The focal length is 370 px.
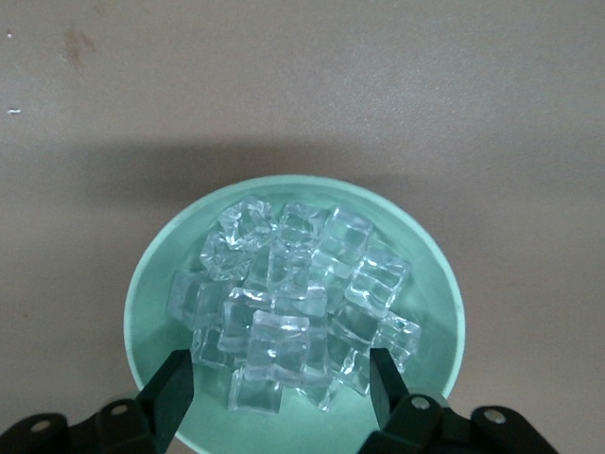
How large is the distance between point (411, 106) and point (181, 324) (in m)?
0.15

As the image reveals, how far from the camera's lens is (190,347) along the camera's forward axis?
0.577ft

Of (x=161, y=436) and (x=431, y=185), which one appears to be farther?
(x=431, y=185)

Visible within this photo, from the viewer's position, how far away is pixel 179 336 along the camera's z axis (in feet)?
0.56

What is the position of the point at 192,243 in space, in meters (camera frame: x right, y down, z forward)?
(-0.049, 0.007, 0.161)

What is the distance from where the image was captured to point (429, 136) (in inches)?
6.95

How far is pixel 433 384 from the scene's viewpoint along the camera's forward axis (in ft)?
0.51

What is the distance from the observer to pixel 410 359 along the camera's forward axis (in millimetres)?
169

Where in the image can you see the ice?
(292,303)

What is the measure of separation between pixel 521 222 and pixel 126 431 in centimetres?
19.1

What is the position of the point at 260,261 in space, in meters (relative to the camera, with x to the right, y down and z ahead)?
(-0.020, 0.015, 0.169)

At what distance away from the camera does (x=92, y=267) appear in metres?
0.19

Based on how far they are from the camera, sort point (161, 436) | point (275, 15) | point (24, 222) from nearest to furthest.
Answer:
point (161, 436) < point (275, 15) < point (24, 222)

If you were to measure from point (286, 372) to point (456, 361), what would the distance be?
3.12 inches

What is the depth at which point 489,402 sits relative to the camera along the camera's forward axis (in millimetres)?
212

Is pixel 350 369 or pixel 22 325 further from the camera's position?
pixel 22 325

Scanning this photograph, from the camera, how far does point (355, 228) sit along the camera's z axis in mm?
167

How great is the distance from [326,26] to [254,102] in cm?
4.7
